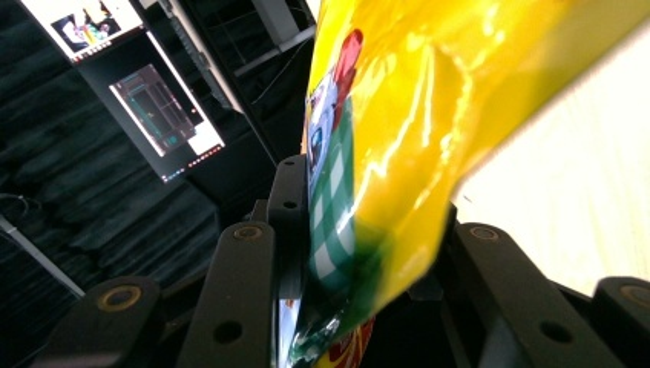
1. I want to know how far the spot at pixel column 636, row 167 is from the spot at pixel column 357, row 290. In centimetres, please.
~25.1 cm.
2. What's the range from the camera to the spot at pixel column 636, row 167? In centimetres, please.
~22.1 cm.
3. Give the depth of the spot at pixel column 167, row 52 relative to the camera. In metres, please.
~1.532 m.
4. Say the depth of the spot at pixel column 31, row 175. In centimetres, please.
~176.5 cm.
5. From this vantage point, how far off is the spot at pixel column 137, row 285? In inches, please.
~2.5 in.
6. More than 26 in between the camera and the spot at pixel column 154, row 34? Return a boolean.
True
